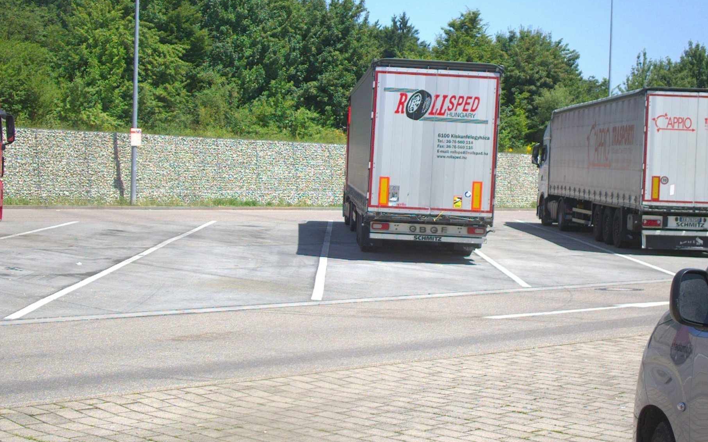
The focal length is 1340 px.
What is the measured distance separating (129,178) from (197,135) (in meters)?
3.61

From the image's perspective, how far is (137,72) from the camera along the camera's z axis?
170ft

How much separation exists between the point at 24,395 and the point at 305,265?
15.4 m

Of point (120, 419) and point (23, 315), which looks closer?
point (120, 419)

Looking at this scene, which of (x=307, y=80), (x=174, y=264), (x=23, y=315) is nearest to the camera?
(x=23, y=315)

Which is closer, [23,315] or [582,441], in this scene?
[582,441]

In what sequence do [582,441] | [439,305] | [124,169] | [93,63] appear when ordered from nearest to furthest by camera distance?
[582,441]
[439,305]
[124,169]
[93,63]

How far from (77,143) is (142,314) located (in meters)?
31.4

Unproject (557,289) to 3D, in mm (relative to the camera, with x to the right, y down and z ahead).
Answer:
(3384, 1129, 22327)

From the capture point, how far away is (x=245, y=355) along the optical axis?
12210 mm

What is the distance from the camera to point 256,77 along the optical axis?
5646 cm

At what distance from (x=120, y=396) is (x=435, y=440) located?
222cm

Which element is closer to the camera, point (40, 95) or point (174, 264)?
point (174, 264)

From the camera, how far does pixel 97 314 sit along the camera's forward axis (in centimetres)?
1636

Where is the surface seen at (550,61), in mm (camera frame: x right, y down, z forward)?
(10358, -8379, 70742)

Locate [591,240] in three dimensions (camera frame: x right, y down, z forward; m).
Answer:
(6.56, 0.54, 37.09)

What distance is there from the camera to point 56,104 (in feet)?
160

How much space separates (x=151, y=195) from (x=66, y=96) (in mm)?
4713

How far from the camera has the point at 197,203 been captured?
4866 cm

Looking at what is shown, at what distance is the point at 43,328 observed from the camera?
47.9 ft

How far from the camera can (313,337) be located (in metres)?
13.9

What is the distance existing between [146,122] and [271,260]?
76.7ft

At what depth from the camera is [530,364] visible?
1094cm
